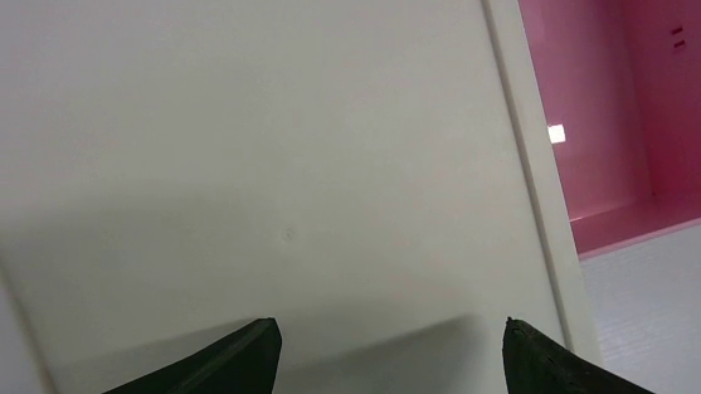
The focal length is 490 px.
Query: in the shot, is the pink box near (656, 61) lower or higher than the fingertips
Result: Higher
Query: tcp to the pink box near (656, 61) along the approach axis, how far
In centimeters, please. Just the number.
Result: 14.3
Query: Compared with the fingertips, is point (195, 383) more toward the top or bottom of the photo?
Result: Bottom
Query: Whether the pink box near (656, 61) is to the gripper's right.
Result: Yes
